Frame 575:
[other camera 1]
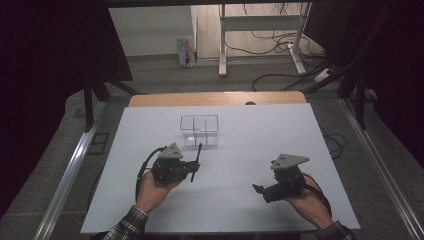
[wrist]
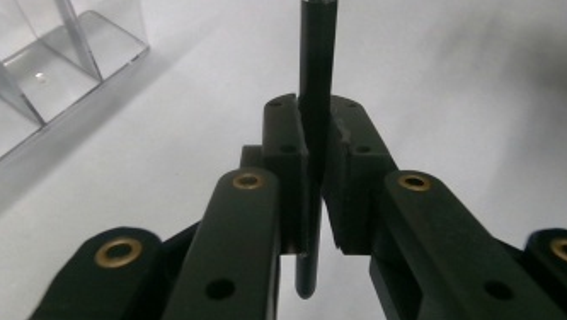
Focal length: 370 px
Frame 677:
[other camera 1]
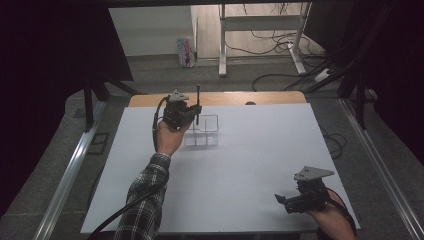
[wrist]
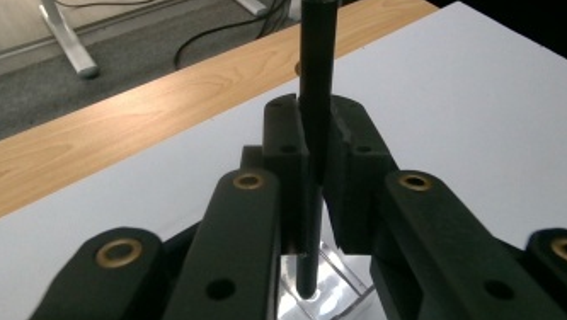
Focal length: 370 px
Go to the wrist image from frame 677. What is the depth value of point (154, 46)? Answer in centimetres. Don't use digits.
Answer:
One hundred forty-four centimetres
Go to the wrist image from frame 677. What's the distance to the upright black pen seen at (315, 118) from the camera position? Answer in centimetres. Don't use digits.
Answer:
Ten centimetres
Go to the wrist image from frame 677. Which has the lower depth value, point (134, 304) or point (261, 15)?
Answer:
Point (134, 304)
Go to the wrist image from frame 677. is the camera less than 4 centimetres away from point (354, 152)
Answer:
Nope
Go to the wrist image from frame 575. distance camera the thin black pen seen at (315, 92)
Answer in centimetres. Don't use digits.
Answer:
Ten centimetres
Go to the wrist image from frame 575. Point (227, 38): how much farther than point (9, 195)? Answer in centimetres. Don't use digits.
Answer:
Eight centimetres
